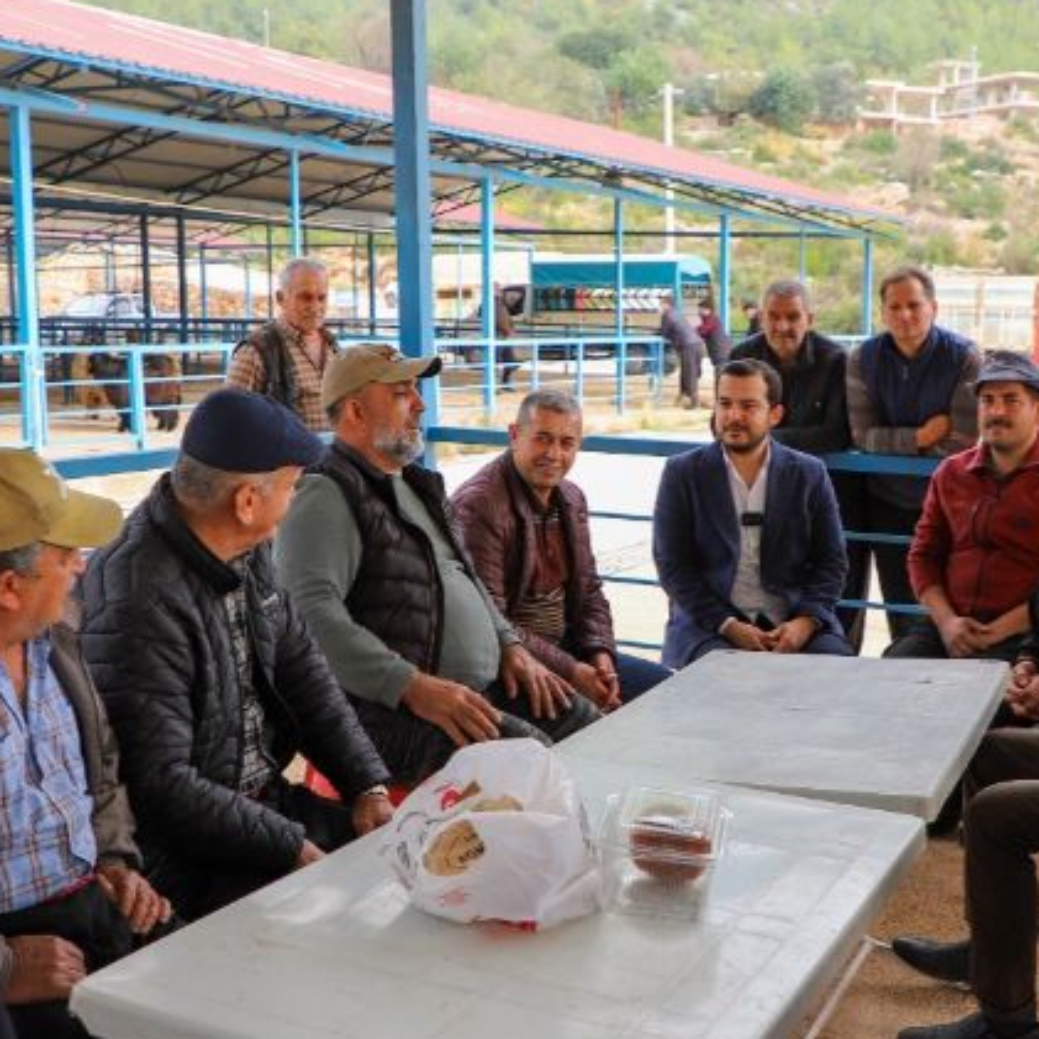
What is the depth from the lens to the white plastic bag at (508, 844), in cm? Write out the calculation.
Edge pixels: (387, 850), (600, 850)
Actual size across the line of sight ≈ 27.6 cm
Apparent size = 600 - 387 = 213 px
Focal length ≈ 1560 px
Depth = focal length · actual size / apparent size = 1560 · 27.6 / 213 = 202.1 cm
